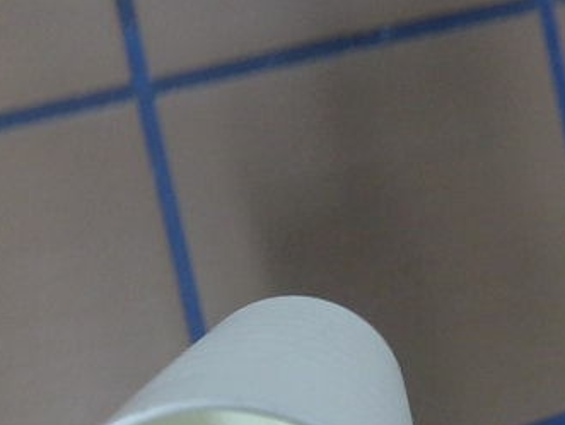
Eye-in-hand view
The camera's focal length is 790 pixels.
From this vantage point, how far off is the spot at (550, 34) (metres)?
0.456

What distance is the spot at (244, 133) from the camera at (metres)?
0.447

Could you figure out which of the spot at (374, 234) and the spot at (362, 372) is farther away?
spot at (374, 234)

